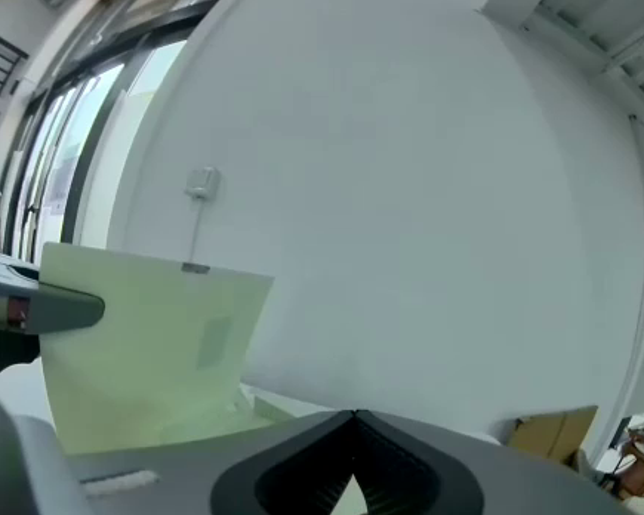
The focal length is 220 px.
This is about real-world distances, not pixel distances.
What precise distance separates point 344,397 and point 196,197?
0.714m

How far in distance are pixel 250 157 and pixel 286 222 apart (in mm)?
226

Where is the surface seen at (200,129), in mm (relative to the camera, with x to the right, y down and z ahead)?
(-391, -417, 662)

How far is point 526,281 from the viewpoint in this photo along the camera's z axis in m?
0.492

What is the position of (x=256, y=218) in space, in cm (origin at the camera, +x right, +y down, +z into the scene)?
(-17.5, -10.8, 60.9)

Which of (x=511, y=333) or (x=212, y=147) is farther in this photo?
(x=212, y=147)

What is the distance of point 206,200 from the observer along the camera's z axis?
63.7cm

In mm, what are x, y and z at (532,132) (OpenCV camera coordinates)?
(672, -465, 528)

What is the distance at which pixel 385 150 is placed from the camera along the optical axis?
579mm

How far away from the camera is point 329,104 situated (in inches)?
24.13

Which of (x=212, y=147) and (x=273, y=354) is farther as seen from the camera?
(x=212, y=147)

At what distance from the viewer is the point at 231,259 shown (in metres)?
0.607

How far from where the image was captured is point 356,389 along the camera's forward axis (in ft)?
1.714

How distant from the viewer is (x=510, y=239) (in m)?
0.511

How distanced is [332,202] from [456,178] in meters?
0.349

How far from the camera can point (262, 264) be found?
59.3 centimetres

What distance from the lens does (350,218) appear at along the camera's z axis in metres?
0.575

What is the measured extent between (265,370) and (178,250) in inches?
17.10

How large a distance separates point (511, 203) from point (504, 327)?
1.213 ft

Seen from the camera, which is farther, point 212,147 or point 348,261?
point 212,147

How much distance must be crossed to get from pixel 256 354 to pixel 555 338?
0.946 m
